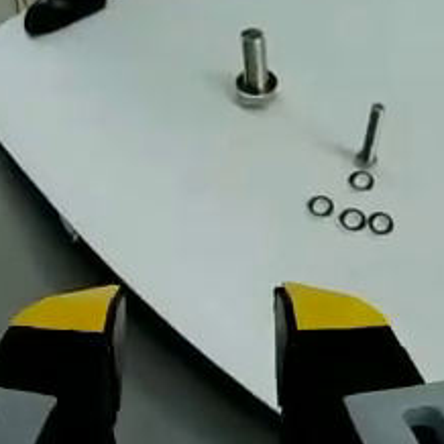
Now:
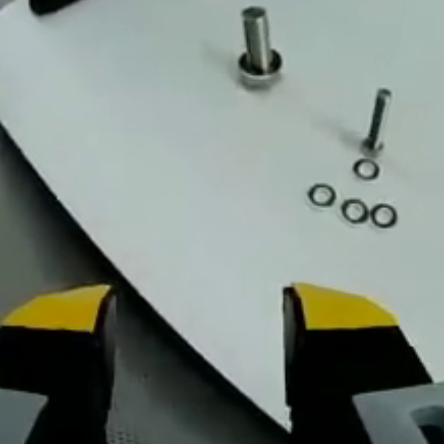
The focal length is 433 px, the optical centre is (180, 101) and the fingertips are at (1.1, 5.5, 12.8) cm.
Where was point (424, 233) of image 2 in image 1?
[418, 239]
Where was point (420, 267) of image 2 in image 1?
[415, 272]
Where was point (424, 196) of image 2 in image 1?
[416, 204]
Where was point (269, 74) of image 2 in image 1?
[265, 94]
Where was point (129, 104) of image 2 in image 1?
[127, 124]
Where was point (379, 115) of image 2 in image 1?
[373, 128]
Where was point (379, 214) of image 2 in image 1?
[376, 221]
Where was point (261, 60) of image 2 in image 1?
[258, 80]
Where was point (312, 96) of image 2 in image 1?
[308, 113]
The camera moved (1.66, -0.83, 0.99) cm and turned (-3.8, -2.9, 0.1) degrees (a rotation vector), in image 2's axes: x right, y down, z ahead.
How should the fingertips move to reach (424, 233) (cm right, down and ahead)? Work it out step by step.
In image 1: (418, 239)
Lens distortion: too large to triangulate
Depth ≈ 23.3 cm
Right of the camera ≈ 15.5 cm
Down from the camera ≈ 8.3 cm
Offset = (right, down, depth) - fingertips = (15.5, 8.3, 23.3) - (1.1, 5.5, 12.8) = (14.4, 2.8, 10.5) cm
Between the fingers? no
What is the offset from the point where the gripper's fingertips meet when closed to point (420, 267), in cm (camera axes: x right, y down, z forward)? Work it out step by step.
In image 1: (415, 272)
Lens distortion: significant, but it mostly cancels in the depth
With the camera's turn undone = (415, 272) rotated by (3.8, 2.9, -0.1) degrees = (438, 244)
Parallax in y = 244 - 267 = -23 px
Pixels from centre = 244 - 101 = 143 px
Depth = (focal length × move down - pixels from centre × move ahead) / parallax = (433 × (-0.83) - 143 × 0.99) / (-23) = (-359.39 - 141.57) / (-23) = -500.96 / (-23) = 21.8 cm
Right of the camera ≈ 14.5 cm
Down from the camera ≈ 10.1 cm
Offset = (right, down, depth) - fingertips = (14.5, 10.1, 21.8) - (1.1, 5.5, 12.8) = (13.4, 4.6, 9.0) cm
Between the fingers? no
